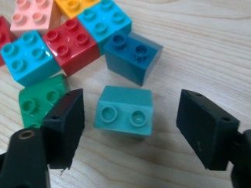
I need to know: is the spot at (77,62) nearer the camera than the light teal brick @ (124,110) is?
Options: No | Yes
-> No
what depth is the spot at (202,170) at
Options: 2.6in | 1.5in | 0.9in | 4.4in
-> 4.4in
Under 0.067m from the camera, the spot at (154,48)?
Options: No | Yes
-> No
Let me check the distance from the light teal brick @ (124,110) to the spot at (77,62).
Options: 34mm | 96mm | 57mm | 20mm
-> 57mm
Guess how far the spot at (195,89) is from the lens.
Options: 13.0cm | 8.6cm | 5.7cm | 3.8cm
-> 13.0cm
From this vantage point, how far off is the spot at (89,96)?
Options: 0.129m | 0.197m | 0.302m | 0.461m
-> 0.129m
